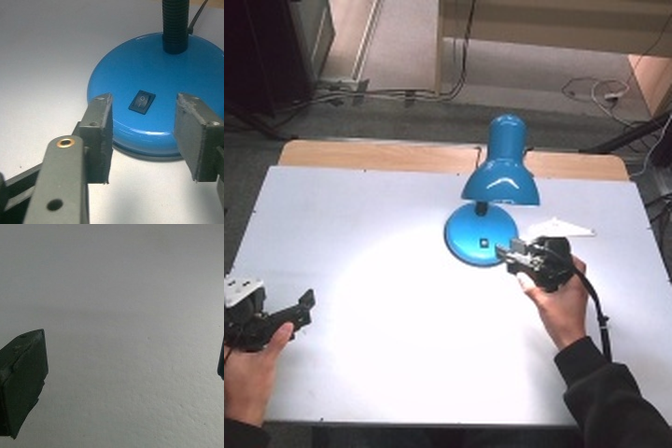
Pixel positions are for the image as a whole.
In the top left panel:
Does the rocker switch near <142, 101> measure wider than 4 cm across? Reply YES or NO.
NO.
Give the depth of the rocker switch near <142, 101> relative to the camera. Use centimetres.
~17 cm.
